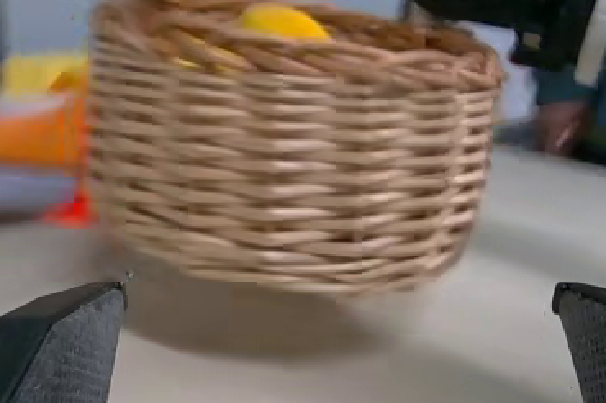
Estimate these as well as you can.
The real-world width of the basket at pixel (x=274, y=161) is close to 17.8 cm.
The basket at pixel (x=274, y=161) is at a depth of 24.3 cm.
